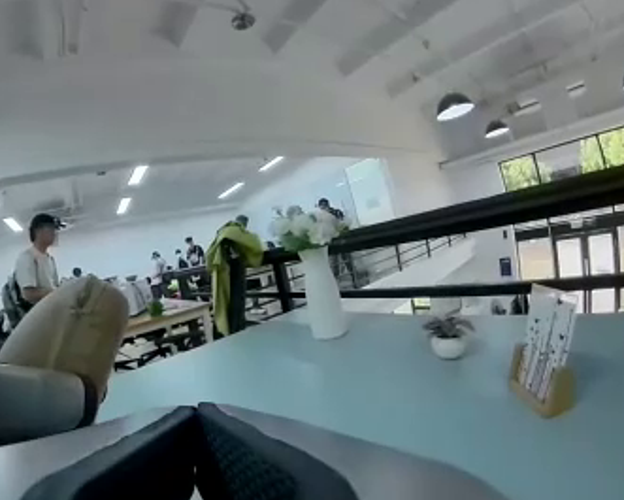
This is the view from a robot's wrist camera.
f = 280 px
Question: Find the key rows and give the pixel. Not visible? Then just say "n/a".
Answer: n/a

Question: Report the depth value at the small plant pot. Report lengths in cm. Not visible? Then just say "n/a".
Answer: It's about 51 cm away.

